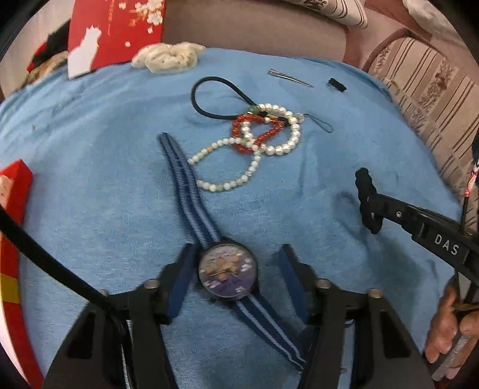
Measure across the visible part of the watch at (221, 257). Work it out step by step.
True size ≈ 3.3 cm
Opposite edges: (197, 274), (242, 244)
Size in the image = √((242 − 197)² + (274 − 244)²) = 54 px
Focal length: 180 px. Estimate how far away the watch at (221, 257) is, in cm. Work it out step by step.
Depth = focal length × true size / size in the image = 180 × 3.3 / 54 = 11.0 cm
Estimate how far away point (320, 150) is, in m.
0.186
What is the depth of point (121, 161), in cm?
14.1
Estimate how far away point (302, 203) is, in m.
0.152
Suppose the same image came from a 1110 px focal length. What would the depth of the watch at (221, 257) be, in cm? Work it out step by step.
Depth = focal length × true size / size in the image = 1110 × 3.3 / 54 = 67.8 cm
